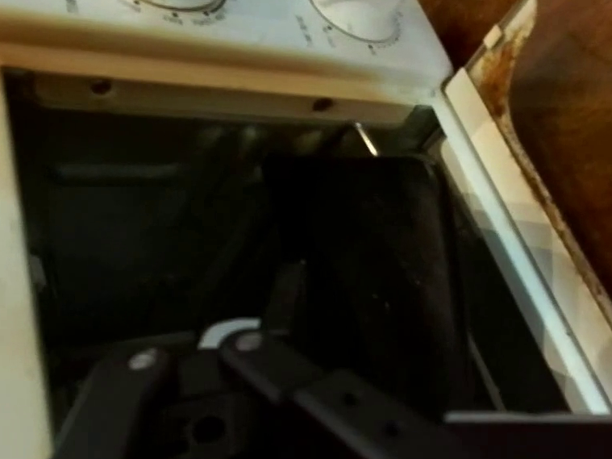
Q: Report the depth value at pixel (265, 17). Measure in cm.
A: 20.3 cm
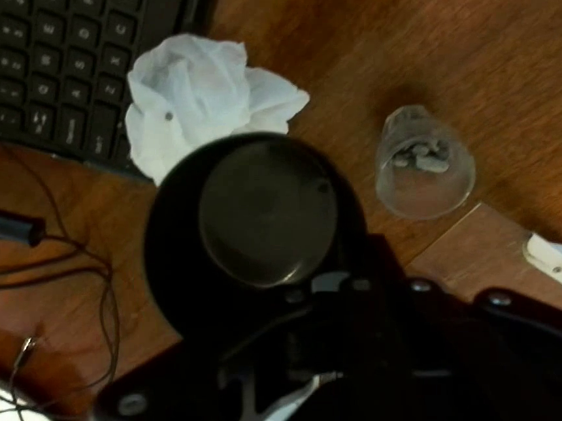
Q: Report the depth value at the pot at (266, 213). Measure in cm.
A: 19.3 cm
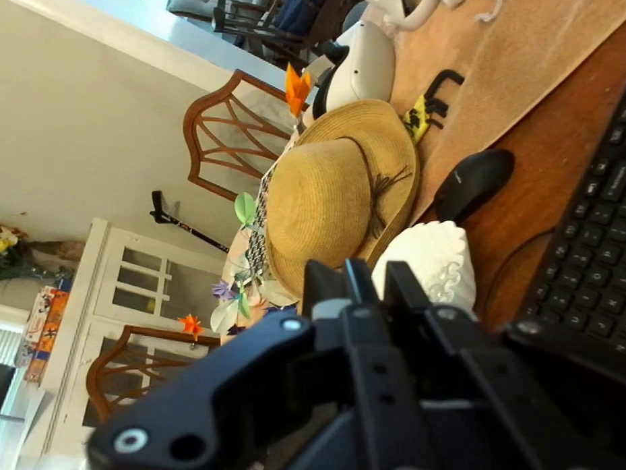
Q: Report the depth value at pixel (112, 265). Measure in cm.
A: 220.2 cm
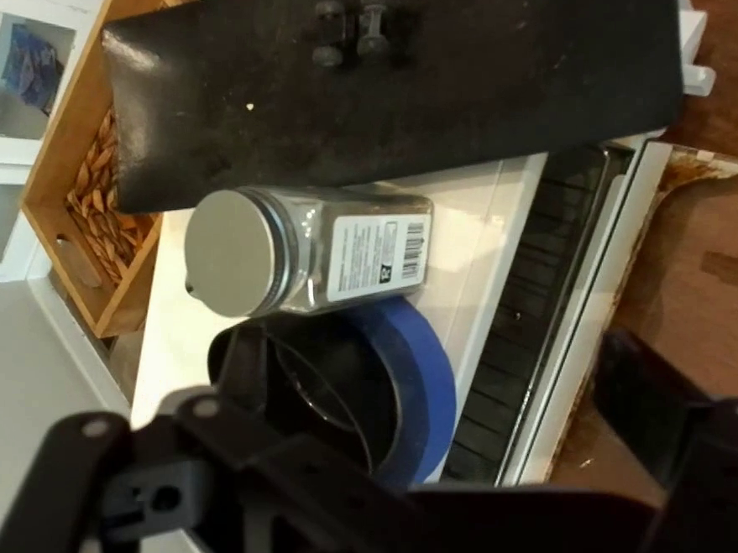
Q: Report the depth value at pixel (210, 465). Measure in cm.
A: 10.4 cm
